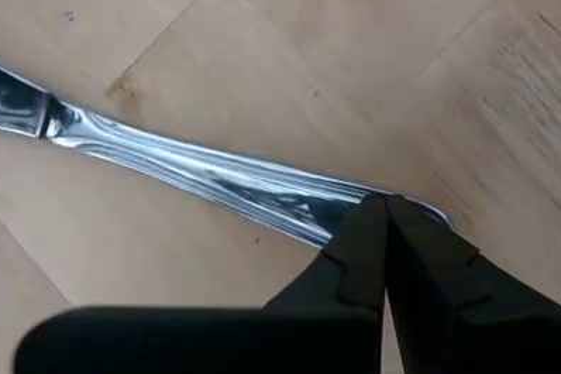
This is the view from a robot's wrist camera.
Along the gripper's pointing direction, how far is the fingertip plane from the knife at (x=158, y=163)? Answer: roughly 0.010 m
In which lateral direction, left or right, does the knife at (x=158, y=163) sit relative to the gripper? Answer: left
